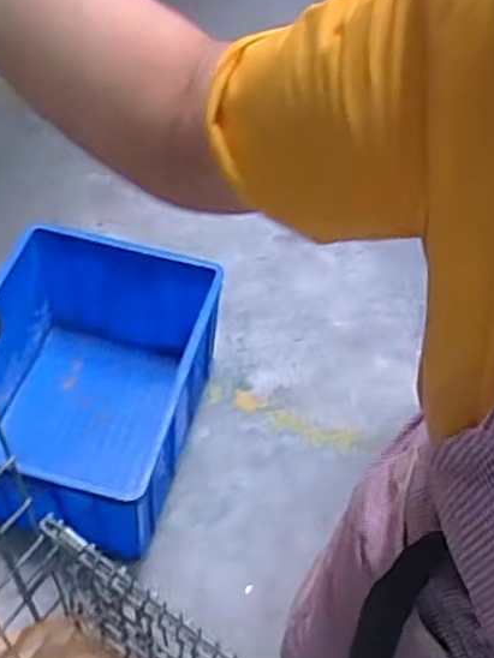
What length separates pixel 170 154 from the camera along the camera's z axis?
38.1 centimetres

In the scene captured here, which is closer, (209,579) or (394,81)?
(394,81)

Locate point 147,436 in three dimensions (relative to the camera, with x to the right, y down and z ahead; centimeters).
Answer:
(-19.7, 21.3, 142.4)

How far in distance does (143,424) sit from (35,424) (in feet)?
0.70

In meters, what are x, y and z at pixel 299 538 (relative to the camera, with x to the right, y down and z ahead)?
(0.099, 0.394, 1.352)

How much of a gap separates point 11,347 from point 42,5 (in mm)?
1220

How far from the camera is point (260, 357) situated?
1.59 metres

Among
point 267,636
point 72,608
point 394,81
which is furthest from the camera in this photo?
point 267,636

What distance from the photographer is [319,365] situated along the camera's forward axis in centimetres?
159.9

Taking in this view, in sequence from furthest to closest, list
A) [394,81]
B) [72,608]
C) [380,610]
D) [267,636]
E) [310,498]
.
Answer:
1. [310,498]
2. [267,636]
3. [72,608]
4. [380,610]
5. [394,81]

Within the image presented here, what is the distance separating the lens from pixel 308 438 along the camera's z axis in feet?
4.86

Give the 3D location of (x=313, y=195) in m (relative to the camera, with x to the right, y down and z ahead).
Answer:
(0.028, -0.057, 0.322)

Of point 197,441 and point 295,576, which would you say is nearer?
point 295,576

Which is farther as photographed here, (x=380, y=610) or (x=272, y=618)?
(x=272, y=618)

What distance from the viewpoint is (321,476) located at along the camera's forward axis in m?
1.43

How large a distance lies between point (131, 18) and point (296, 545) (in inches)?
44.95

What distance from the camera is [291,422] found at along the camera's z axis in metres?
1.50

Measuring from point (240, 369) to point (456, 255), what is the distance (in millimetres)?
1312

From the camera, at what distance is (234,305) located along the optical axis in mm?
1632

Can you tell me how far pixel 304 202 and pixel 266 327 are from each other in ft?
4.30

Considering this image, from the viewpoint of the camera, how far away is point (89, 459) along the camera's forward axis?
1.40 m

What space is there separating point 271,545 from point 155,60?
3.679 feet

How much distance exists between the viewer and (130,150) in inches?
14.99
